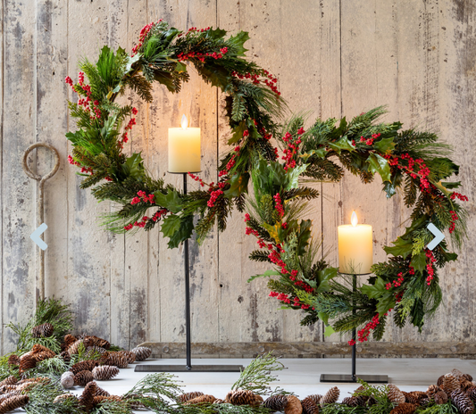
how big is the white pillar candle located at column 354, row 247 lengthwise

0.14 m

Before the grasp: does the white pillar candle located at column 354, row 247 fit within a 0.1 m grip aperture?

yes

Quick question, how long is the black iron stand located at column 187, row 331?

0.47 m

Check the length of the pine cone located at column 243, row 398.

0.07 m

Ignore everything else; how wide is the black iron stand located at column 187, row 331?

0.25 m

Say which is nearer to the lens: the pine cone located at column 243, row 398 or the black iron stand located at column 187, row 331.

the pine cone

